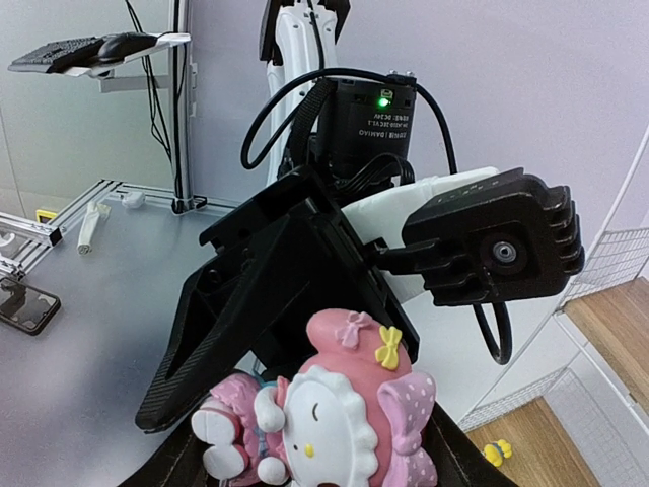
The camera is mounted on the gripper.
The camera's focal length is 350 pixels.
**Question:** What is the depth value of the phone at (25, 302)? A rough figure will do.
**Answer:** Seen from the camera, the phone at (25, 302) lies at a depth of 17 inches.

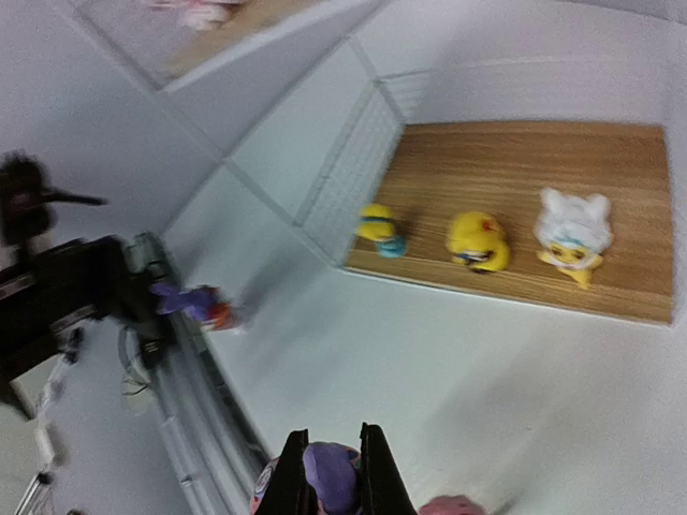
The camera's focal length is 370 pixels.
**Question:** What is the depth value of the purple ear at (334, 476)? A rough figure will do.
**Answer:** Seen from the camera, the purple ear at (334, 476) lies at a depth of 3 inches.

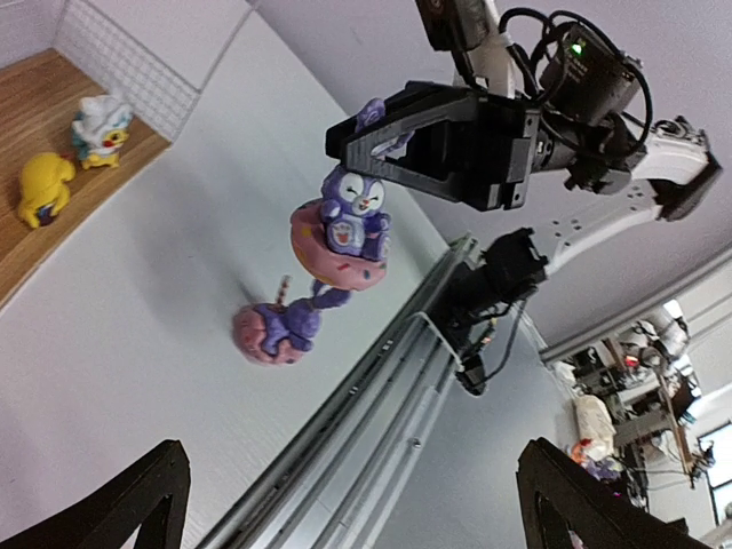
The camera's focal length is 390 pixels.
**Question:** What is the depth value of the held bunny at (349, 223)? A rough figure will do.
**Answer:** Seen from the camera, the held bunny at (349, 223) lies at a depth of 8 inches.

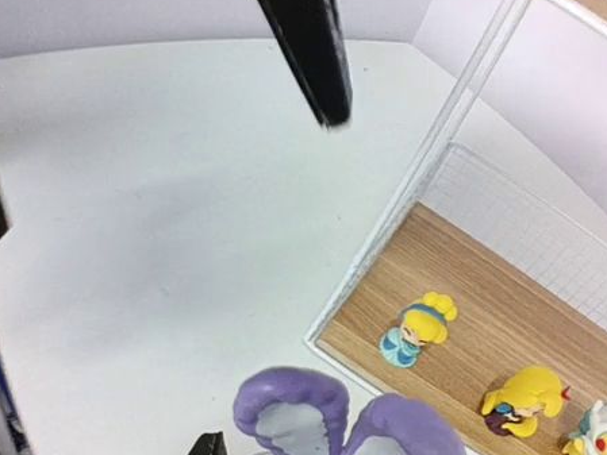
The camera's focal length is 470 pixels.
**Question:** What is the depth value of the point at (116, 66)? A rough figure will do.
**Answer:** Seen from the camera, the point at (116, 66) lies at a depth of 18 inches.

